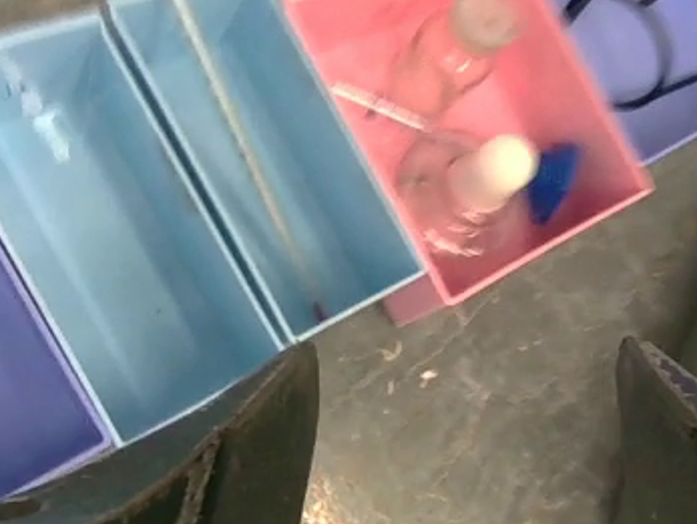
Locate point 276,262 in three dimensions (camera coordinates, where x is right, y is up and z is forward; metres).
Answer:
(-0.036, 0.000, 0.421)

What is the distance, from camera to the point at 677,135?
0.529 metres

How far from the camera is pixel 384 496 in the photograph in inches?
16.24

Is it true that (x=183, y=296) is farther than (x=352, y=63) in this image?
No

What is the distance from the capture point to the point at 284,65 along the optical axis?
1.306ft

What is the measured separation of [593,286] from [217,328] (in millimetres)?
234

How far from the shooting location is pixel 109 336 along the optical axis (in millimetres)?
387

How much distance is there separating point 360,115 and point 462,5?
0.090 m

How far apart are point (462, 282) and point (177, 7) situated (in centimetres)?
18.3

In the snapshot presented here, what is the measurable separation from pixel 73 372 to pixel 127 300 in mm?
85

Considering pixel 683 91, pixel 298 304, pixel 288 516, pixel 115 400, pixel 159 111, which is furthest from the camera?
pixel 683 91

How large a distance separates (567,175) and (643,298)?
121 mm

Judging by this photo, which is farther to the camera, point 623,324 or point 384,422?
point 623,324

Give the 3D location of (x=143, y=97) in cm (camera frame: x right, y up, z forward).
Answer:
(-8.5, 7.0, 35.1)

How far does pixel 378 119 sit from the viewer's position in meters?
0.454

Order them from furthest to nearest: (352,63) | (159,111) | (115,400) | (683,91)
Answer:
1. (683,91)
2. (352,63)
3. (115,400)
4. (159,111)

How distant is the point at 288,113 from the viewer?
41.8cm

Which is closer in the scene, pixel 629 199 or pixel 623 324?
pixel 629 199

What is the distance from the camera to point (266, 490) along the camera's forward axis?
0.374 ft

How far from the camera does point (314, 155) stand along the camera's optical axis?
0.415 metres

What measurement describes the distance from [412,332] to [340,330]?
0.042m

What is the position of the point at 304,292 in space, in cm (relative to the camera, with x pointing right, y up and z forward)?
(-2.2, -1.6, 42.2)

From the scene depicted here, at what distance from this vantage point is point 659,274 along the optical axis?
1.659 feet
